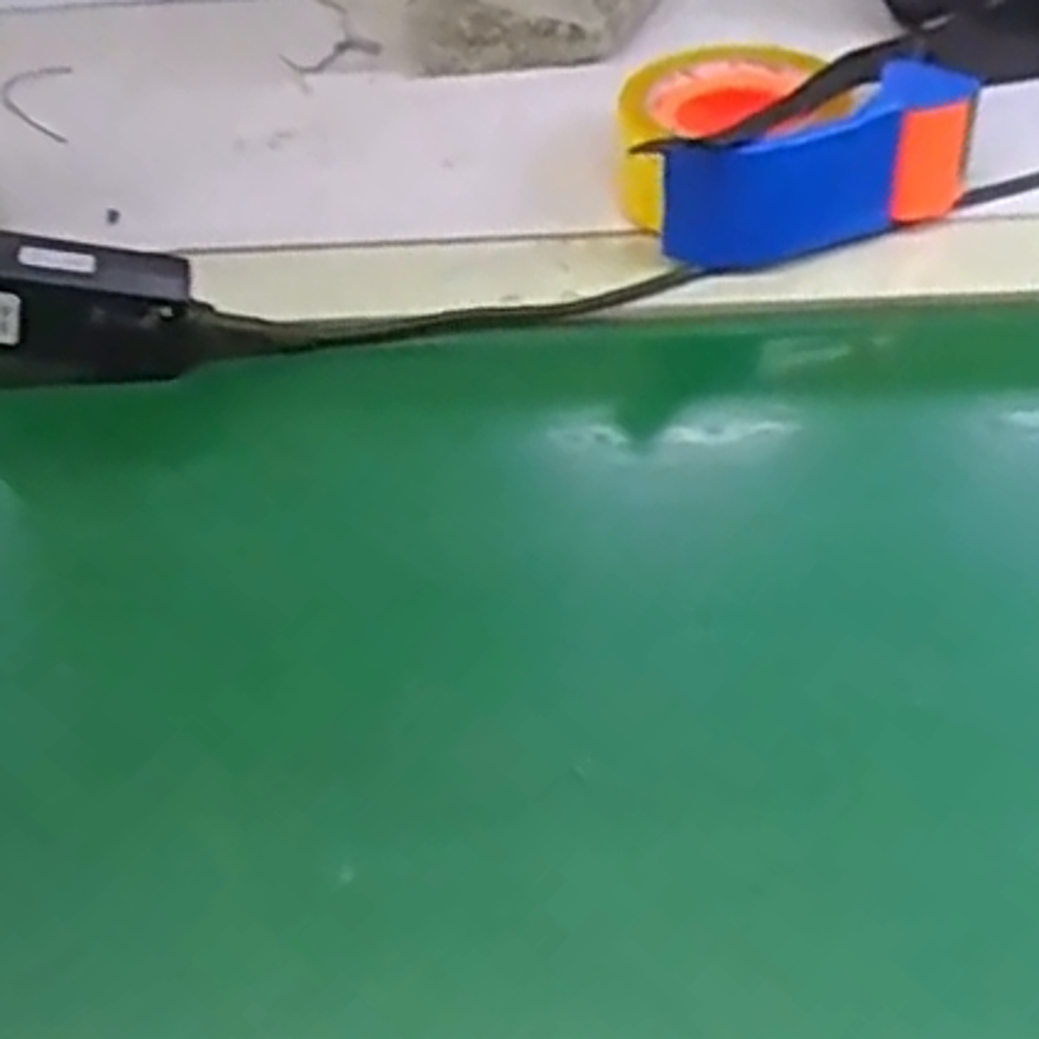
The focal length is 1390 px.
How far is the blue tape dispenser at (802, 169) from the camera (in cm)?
65.5
